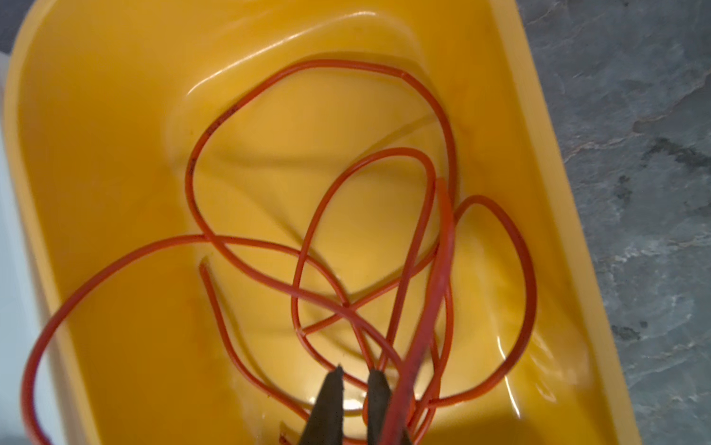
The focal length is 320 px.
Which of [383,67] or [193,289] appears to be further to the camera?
[193,289]

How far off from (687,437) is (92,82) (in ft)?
0.920

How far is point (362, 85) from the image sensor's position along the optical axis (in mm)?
144

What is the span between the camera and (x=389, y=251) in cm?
15.0

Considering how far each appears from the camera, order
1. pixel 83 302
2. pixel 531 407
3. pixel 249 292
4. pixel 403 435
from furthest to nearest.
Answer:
pixel 249 292
pixel 531 407
pixel 83 302
pixel 403 435

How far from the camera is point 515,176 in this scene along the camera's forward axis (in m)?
0.094

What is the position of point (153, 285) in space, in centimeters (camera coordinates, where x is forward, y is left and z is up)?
(14.1, 8.9, -2.5)

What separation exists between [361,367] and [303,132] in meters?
0.110

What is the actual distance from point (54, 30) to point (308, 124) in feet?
0.307

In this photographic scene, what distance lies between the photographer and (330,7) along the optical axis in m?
0.135

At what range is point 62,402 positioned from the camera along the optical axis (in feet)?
0.372

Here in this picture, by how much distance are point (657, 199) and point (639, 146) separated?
0.073 ft

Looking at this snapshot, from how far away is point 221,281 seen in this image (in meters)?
0.166

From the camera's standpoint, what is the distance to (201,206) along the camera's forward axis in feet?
0.534

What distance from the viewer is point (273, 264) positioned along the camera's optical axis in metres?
0.160

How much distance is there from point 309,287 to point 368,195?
0.051 m

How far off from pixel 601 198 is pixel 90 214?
20.9 cm

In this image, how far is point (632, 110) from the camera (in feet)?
0.430

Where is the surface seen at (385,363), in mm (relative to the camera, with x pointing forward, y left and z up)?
(153, -14, -61)

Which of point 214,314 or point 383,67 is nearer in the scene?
point 383,67

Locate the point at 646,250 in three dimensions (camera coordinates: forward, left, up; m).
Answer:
(0.136, -0.123, -0.011)

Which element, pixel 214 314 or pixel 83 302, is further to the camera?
pixel 214 314

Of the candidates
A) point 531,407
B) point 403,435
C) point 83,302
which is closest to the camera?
point 403,435
